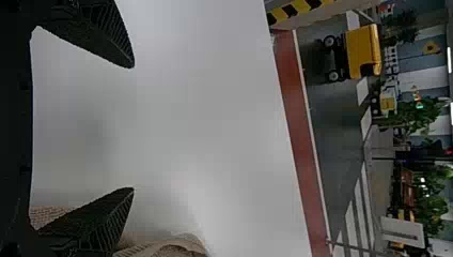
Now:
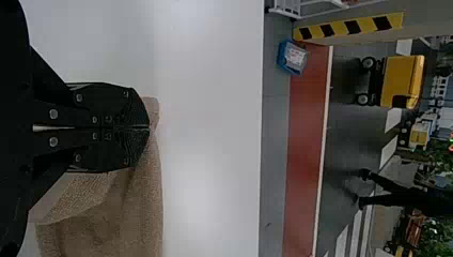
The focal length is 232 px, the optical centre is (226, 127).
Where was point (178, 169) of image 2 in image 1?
[214, 116]
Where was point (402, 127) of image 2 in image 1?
[371, 98]
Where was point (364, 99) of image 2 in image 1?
[335, 75]
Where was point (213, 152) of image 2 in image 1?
[242, 98]
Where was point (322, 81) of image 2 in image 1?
[294, 65]
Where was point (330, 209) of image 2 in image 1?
[332, 188]
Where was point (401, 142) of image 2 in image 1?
[374, 112]
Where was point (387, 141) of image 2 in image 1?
[362, 114]
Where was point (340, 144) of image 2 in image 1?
[324, 122]
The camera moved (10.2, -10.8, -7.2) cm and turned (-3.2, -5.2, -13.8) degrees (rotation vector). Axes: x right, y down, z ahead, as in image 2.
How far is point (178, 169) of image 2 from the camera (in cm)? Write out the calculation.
Same point in image 1: (214, 116)
Lens distortion: small
With the camera's turn undone = (214, 116) rotated by (3.2, 5.2, 13.8) degrees = (239, 103)
Disparity in y = 103 - 169 = -66 px
Pixels from centre = 103 - 127 = -24 px
Depth = (focal length × move down - pixels from centre × move ahead) / disparity = (232 × (-10.8) - (-24) × (-7.2)) / (-66) = (-2505.6 - 172.8) / (-66) = -2678.4 / (-66) = 40.6 cm
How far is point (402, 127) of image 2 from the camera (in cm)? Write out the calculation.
Same point in image 1: (371, 98)
Lens distortion: small
With the camera's turn undone = (371, 98) rotated by (3.2, 5.2, 13.8) degrees = (407, 123)
Disparity in x = 407 - 402 = 5 px, too small to triangulate
Estimated depth ≈ 719.0 cm
